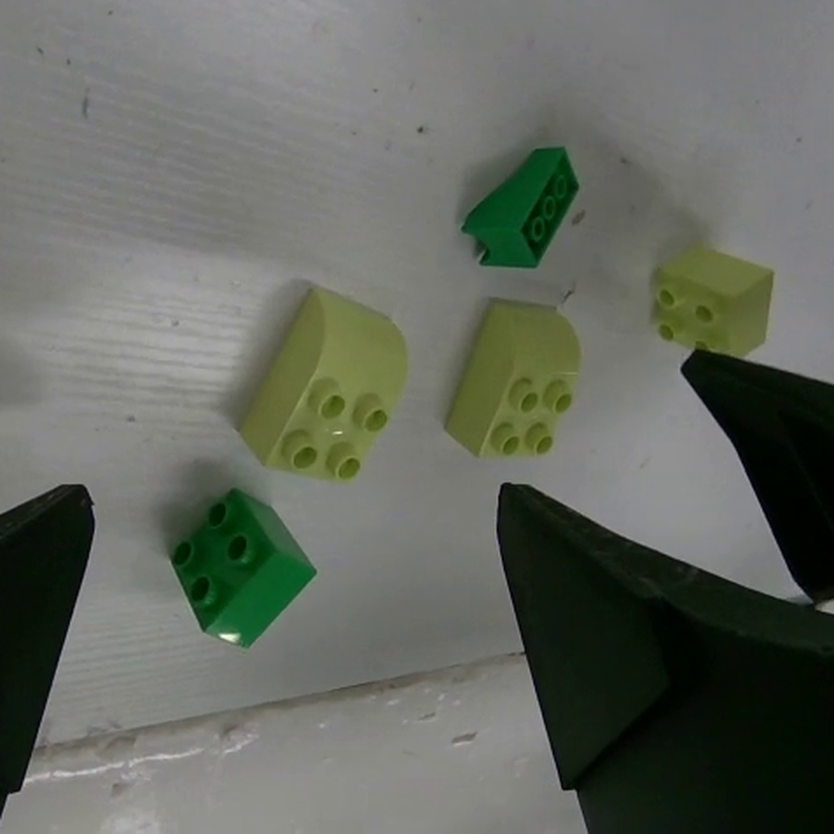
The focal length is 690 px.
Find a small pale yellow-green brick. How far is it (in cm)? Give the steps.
Location: (514, 392)
Edge pixels: (493, 456), (546, 308)
Span in pixels = sqrt((546 - 493)**2 + (456 - 308)**2) = 157 px
Physical span ~ 5.3 cm
Distance = focal length * physical span / span in pixels = 690 * 5.3 / 157 = 23.3 cm
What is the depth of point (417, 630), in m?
0.296
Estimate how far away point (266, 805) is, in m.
0.308
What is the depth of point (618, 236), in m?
0.232
